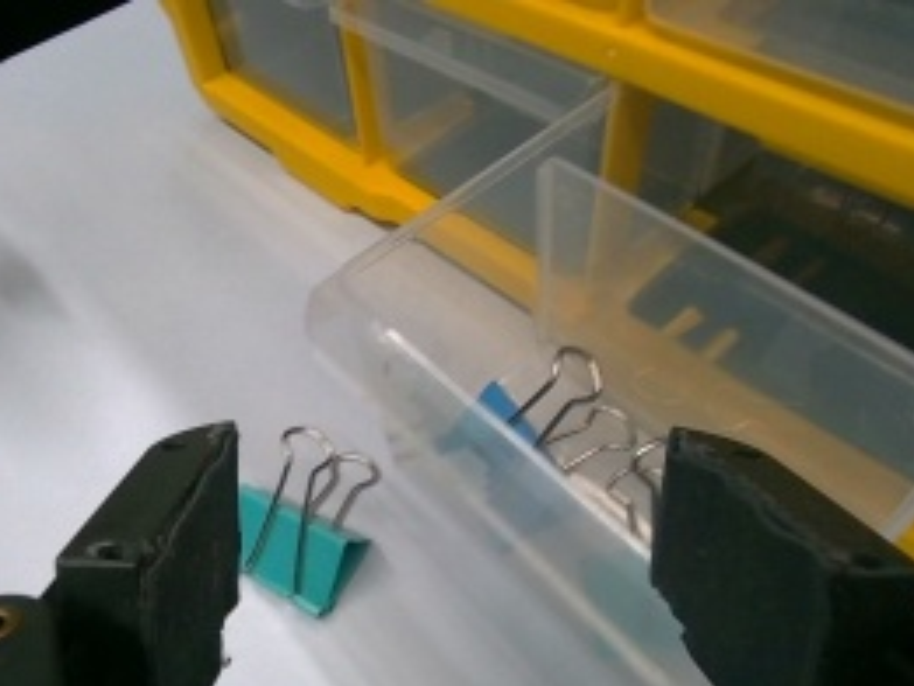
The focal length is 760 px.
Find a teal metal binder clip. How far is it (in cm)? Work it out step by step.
Pixel: (306, 554)
Edges: (272, 494), (364, 552)
Span in pixels = √((364 − 272)² + (552 − 494)²) = 109 px
Real span ≈ 3.4 cm
Depth = focal length × real span / span in pixels = 760 × 3.4 / 109 = 23.7 cm
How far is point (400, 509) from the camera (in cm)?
25.5
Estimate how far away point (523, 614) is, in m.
0.228
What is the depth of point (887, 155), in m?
0.156
